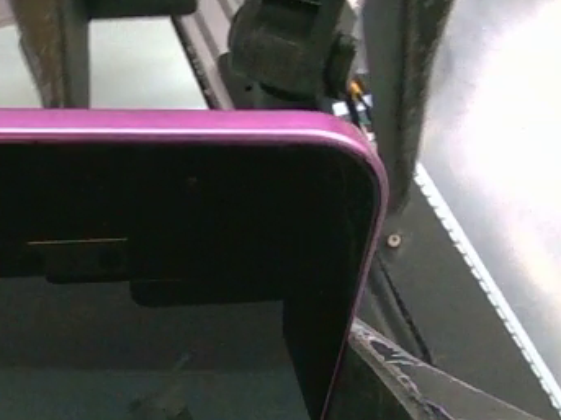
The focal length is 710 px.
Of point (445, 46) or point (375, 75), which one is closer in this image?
point (375, 75)

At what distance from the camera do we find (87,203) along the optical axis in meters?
0.104

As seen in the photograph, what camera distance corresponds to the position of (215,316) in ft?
0.392

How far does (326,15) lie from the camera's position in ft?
1.572

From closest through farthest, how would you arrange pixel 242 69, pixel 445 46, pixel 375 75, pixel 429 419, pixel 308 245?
pixel 429 419, pixel 308 245, pixel 375 75, pixel 242 69, pixel 445 46

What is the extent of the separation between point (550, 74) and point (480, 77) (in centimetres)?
5.9

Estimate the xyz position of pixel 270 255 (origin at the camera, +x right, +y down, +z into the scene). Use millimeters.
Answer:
(-2, 7, 115)

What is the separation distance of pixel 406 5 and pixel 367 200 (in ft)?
0.309

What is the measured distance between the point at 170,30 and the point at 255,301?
60.5cm

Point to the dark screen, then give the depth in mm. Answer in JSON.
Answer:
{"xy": [134, 249], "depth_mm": 110}

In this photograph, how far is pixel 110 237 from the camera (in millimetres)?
108

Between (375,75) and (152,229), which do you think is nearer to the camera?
(152,229)

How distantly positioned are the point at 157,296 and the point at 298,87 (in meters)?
0.392

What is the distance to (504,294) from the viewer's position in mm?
535

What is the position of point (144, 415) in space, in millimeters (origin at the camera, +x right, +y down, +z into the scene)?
(-25, 39, 128)

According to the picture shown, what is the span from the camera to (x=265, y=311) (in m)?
0.121

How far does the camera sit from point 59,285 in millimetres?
110

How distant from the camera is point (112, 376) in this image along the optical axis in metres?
0.122
